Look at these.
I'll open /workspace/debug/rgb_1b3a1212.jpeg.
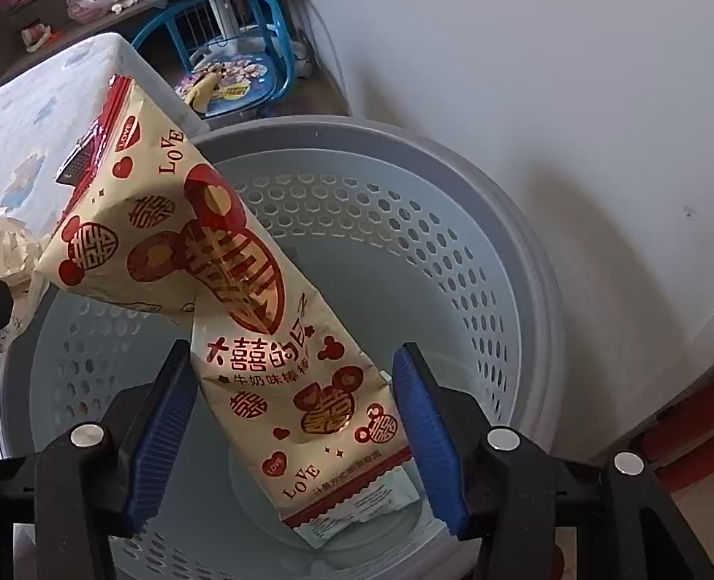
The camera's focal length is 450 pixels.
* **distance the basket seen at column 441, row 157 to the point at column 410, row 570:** 17.7 centimetres.
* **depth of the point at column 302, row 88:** 106.3 centimetres.
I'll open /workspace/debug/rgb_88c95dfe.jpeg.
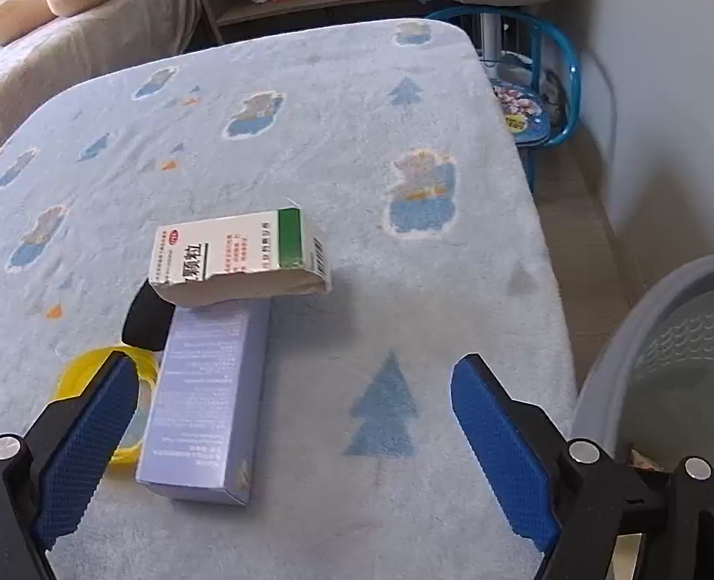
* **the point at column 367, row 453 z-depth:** 19.9 centimetres.
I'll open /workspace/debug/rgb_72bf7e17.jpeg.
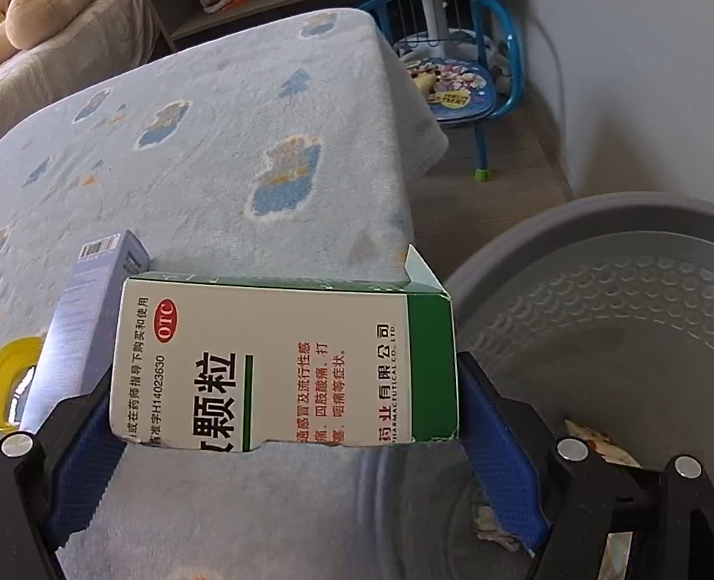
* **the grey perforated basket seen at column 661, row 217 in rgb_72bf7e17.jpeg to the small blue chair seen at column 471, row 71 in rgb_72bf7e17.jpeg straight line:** 77.1 centimetres.
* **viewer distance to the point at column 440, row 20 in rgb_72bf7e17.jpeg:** 93.2 centimetres.
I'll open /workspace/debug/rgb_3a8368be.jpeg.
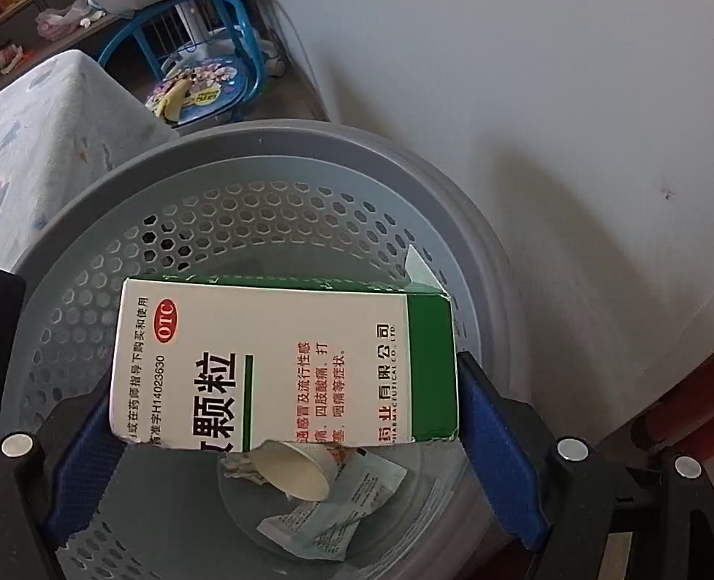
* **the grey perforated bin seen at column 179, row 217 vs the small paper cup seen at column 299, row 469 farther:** The small paper cup.
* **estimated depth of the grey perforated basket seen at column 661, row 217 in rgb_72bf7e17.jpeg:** 19.2 centimetres.
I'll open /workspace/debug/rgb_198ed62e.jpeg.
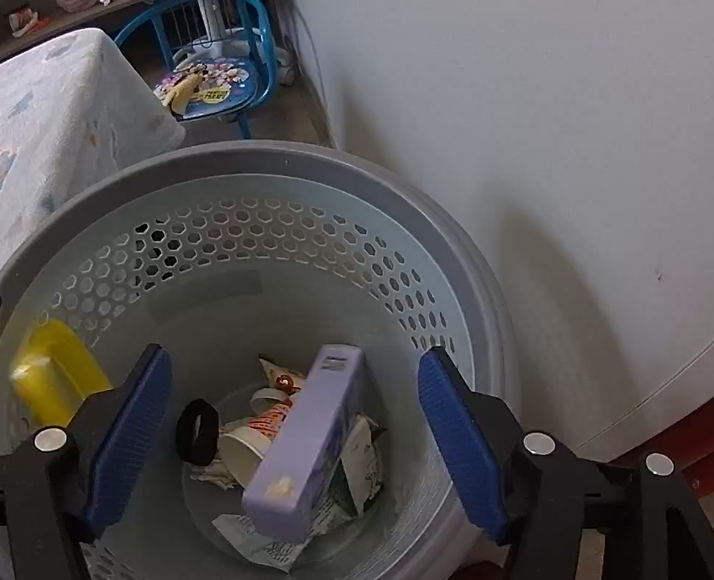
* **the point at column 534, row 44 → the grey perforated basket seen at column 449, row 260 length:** 12.2 centimetres.
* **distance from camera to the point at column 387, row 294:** 27.0 centimetres.
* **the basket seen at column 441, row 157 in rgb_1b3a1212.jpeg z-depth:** 21.0 centimetres.
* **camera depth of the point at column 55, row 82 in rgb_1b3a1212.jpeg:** 43.2 centimetres.
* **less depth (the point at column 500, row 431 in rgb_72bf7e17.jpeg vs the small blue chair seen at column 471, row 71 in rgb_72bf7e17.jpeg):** The point at column 500, row 431 in rgb_72bf7e17.jpeg.
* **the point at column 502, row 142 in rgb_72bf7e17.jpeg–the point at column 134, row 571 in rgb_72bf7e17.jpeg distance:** 101.0 centimetres.
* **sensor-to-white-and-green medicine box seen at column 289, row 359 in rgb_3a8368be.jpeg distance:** 9.7 centimetres.
